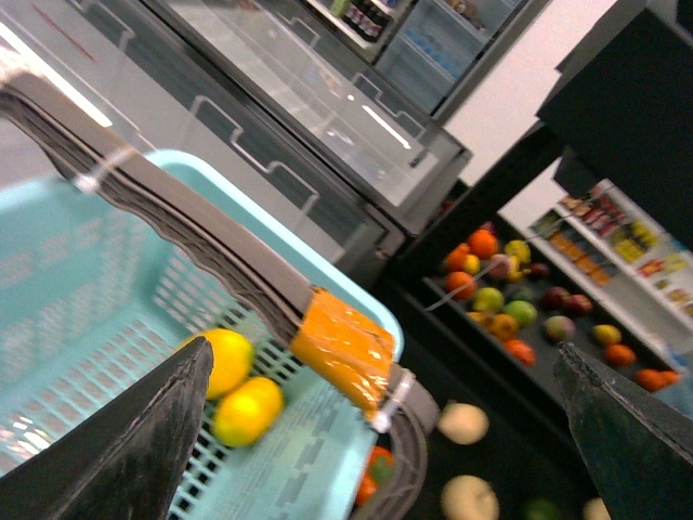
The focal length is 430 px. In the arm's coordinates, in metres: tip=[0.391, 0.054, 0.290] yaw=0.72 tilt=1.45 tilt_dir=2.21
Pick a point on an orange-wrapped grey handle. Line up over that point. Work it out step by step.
Orange-wrapped grey handle: pixel (341, 346)
Spot straight below the gripper: below the picture
Error right in the picture ≈ 0.030 m
Error up in the picture ≈ 0.063 m
Picture right, in the arm's axes = (cos(yaw), sin(yaw)) = (cos(0.72), sin(0.72)) = (0.752, 0.659)
Picture up, in the arm's axes = (-sin(yaw), cos(yaw)) = (-0.659, 0.752)
Move = error right × picture right + error up × picture up = 0.030 × (0.752, 0.659) + 0.063 × (-0.659, 0.752) = (-0.019, 0.067) m
Goal = tip + move = (0.391, 0.054) + (-0.019, 0.067) = (0.372, 0.121) m
Distance to move = √((-0.019)² + 0.067²) = 0.070 m
Lined up to begin with (within 0.02 m)? 0.070 ≥ 0.02, so no
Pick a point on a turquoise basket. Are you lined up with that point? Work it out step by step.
Turquoise basket: pixel (65, 282)
Spot straight below the gripper: below the picture
Error right in the picture ≈ -0.110 m
Error up in the picture ≈ 0.201 m
Picture right, in the arm's axes = (cos(yaw), sin(yaw)) = (cos(0.72), sin(0.72)) = (0.752, 0.659)
Picture up, in the arm's axes = (-sin(yaw), cos(yaw)) = (-0.659, 0.752)
Move = error right × picture right + error up × picture up = -0.110 × (0.752, 0.659) + 0.201 × (-0.659, 0.752) = (-0.215, 0.079) m
Goal = tip + move = (0.391, 0.054) + (-0.215, 0.079) = (0.176, 0.133) m
Distance to move = √((-0.215)² + 0.079²) = 0.229 m
Lined up (within 0.02 m)? 0.229 ≥ 0.02, so no
